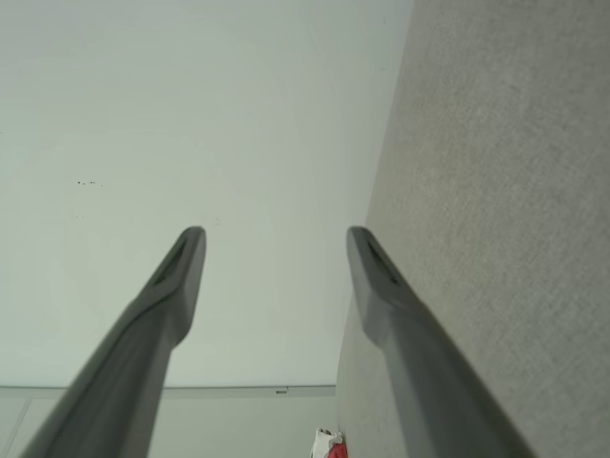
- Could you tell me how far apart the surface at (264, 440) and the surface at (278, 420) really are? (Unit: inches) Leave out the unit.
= 2.7
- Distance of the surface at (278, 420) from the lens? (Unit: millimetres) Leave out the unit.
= 1075
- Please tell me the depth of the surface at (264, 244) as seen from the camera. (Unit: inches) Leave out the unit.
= 30.6
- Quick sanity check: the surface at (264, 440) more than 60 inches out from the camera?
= no
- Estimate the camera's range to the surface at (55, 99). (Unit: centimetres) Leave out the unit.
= 55.9
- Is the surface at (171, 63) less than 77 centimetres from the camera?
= yes
